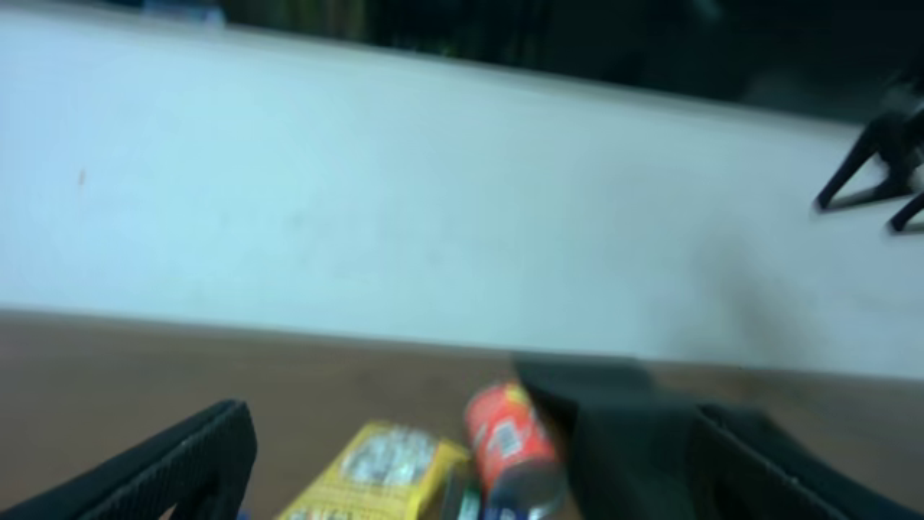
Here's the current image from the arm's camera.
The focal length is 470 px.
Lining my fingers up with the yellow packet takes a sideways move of 67 mm left.
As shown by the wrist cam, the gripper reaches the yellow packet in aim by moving down.
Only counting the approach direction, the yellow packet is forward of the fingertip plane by 194 mm.
